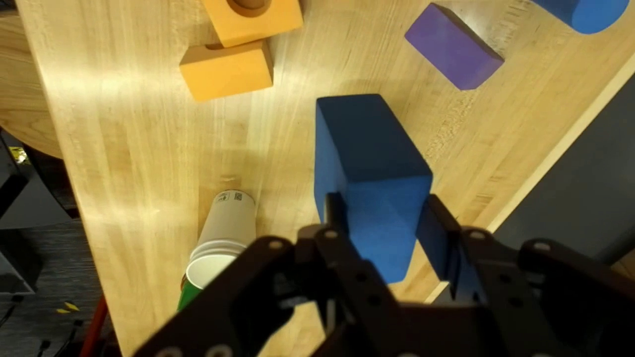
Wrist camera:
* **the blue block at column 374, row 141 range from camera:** 0.173 m
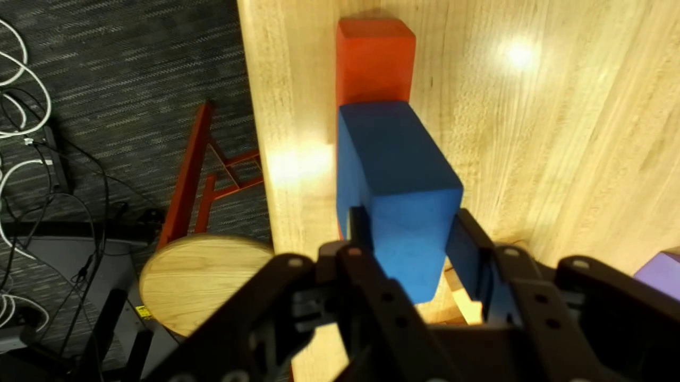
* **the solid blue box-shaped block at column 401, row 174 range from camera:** 0.152 m
